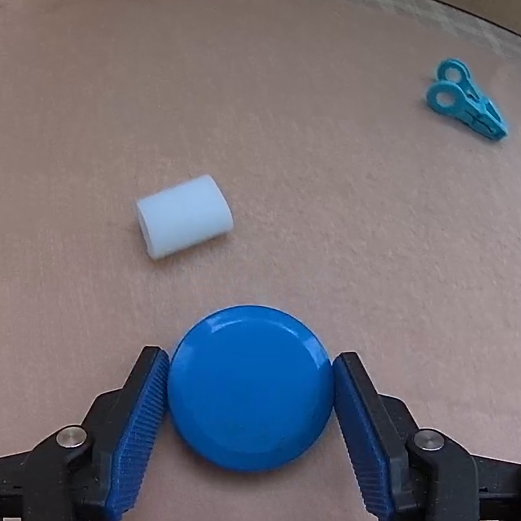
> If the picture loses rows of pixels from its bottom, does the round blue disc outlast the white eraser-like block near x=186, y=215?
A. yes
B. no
B
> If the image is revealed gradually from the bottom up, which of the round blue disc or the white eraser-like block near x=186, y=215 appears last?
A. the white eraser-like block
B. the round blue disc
A
